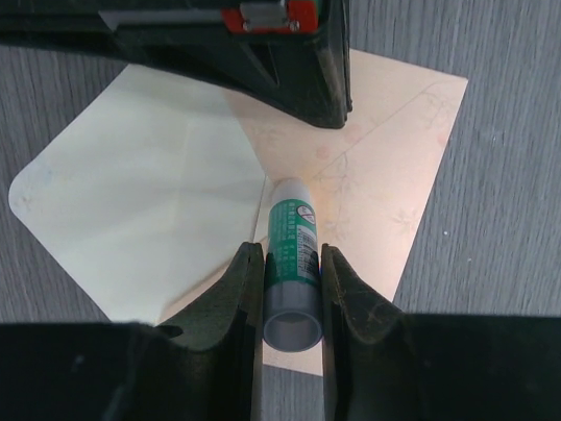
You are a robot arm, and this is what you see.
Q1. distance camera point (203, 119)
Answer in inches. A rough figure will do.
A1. around 7 inches

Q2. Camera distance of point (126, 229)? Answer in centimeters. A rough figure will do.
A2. around 20 centimeters

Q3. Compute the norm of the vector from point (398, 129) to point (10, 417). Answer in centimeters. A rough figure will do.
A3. around 17 centimeters

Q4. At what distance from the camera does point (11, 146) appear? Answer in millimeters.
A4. around 192 millimeters

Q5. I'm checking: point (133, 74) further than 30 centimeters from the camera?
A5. no

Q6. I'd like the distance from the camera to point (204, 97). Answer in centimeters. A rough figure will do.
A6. around 18 centimeters

